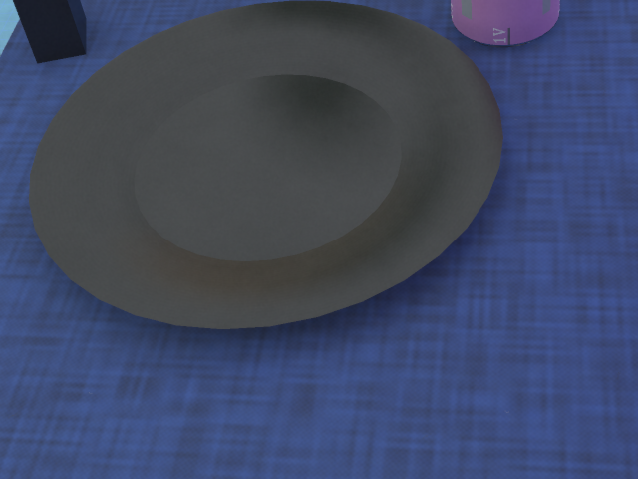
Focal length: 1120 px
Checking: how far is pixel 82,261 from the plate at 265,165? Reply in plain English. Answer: Just about 11.7 cm.
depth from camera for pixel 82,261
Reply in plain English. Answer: It's 57.4 cm away.
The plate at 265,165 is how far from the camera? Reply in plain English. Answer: Looks like 62.4 cm.
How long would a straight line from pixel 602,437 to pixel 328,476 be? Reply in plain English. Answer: Around 12.0 cm, point to point.
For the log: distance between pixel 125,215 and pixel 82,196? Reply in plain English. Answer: Just about 2.8 cm.
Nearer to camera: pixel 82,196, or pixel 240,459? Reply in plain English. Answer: Pixel 240,459, by the look of it.
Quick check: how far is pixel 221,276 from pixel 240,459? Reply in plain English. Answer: It's about 10.4 cm.
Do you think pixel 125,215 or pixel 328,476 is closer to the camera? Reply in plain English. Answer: It looks like pixel 328,476 is nearer.
